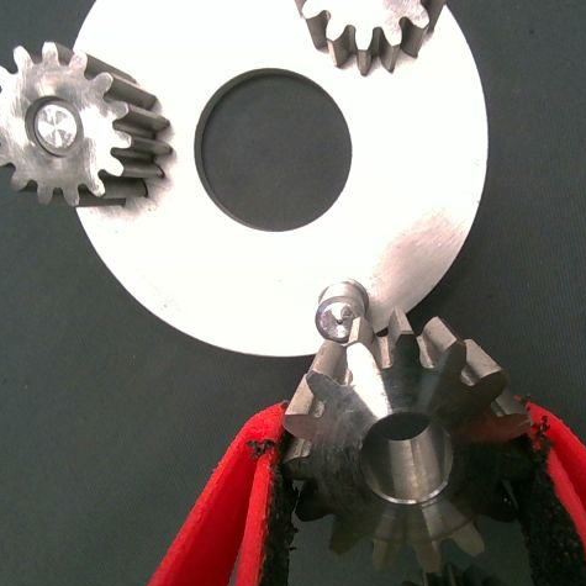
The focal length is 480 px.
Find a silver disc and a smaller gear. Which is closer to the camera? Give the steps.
Silver disc: pixel (238, 286), depth ≈ 16.1 cm
Smaller gear: pixel (77, 126), depth ≈ 12.5 cm
Depths: 12.5 < 16.1
Closer: smaller gear
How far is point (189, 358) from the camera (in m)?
0.173
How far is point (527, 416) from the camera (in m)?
0.078
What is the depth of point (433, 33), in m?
0.143
